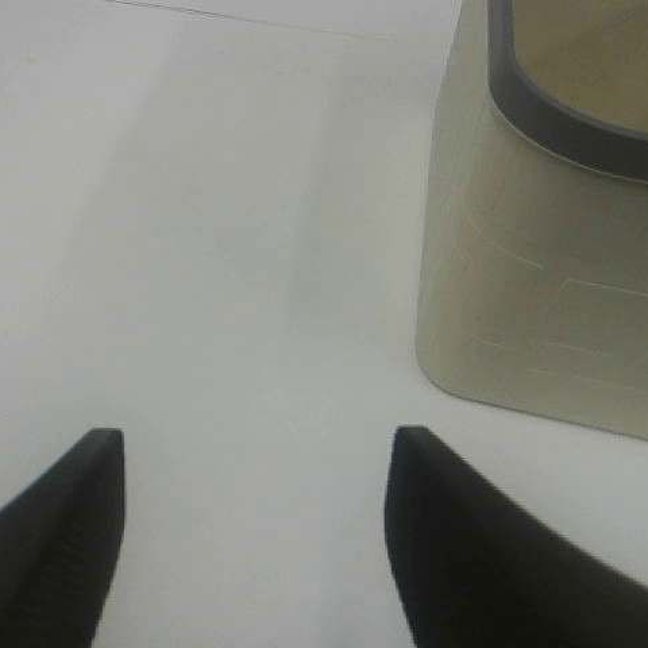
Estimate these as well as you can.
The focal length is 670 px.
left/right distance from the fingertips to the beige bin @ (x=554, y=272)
right by 14.3 cm
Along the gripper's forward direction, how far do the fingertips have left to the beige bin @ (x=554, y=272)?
19.7 cm
